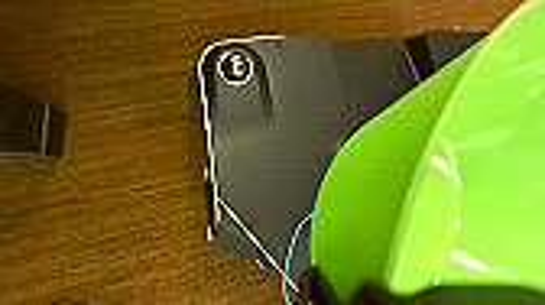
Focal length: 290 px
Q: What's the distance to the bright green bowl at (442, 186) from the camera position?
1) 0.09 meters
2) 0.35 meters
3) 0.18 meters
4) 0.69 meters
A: 3) 0.18 meters
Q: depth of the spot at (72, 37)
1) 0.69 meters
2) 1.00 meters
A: 1) 0.69 meters
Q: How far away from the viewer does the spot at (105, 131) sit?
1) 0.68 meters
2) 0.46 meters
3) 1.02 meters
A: 1) 0.68 meters
